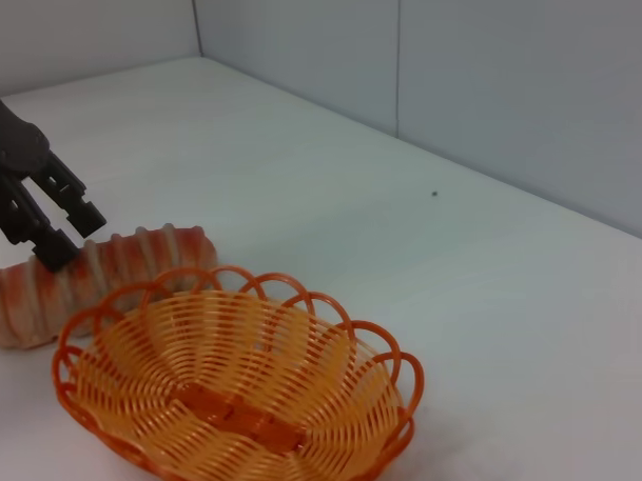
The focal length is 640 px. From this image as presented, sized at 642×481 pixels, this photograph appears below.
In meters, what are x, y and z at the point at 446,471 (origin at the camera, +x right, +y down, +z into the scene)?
(0.056, 0.103, 0.287)

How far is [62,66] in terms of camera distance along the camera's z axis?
2.755ft

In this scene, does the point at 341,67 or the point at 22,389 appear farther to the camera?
the point at 341,67

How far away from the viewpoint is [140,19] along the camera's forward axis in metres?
0.870

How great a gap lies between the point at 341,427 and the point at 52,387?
0.164 metres

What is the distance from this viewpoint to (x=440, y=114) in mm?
572

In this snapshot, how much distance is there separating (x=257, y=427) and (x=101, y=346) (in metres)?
0.090

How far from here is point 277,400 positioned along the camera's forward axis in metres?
0.317

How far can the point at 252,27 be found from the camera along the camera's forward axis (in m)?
0.793

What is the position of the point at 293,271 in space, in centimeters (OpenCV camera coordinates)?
(-1.9, 2.1, 43.3)

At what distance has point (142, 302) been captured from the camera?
34.8 centimetres

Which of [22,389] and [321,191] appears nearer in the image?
[22,389]

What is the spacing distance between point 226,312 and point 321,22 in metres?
0.422

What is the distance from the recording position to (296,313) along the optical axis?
1.103 ft

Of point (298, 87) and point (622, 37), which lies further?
point (298, 87)

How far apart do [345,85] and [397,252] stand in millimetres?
288

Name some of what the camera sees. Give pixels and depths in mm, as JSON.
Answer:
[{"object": "loaf", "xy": [93, 280], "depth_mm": 375}, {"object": "basket", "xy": [235, 391], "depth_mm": 325}]

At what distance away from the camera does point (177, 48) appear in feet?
3.003
